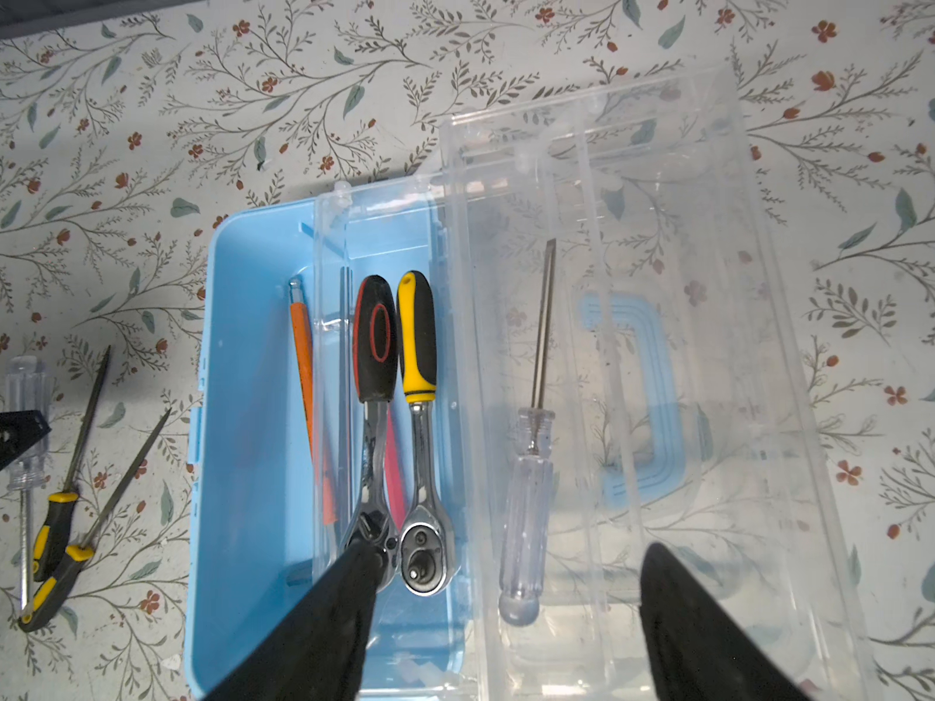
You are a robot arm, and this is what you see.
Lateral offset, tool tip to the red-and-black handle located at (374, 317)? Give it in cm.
Left 6.8 cm

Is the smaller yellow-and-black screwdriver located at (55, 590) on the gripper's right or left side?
Left

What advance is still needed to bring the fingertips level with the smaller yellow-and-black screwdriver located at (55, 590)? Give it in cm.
Approximately 12.7 cm

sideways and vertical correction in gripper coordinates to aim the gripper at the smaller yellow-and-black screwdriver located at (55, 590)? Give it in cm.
Left 33.9 cm; down 20.2 cm

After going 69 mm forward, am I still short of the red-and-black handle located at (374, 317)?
Yes

